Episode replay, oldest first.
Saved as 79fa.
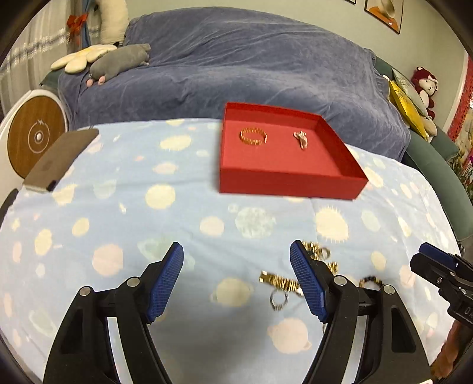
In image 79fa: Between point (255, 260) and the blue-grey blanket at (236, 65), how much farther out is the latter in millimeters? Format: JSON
{"estimate_mm": 668}
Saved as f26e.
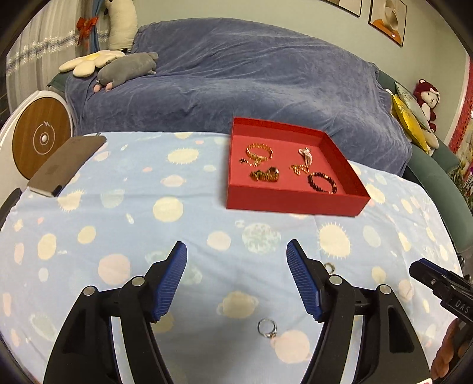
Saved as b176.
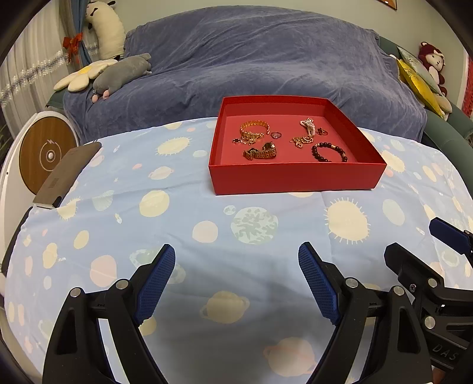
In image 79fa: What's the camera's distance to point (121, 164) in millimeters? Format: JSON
{"estimate_mm": 278}
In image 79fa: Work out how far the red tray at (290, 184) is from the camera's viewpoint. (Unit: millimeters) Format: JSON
{"estimate_mm": 248}
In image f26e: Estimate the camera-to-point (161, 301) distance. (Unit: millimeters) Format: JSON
{"estimate_mm": 66}
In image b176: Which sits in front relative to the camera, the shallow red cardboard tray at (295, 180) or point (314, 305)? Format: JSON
{"estimate": "point (314, 305)"}
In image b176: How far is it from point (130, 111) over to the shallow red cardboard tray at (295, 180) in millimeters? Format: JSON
{"estimate_mm": 892}
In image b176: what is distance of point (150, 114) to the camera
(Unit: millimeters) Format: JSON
{"estimate_mm": 740}
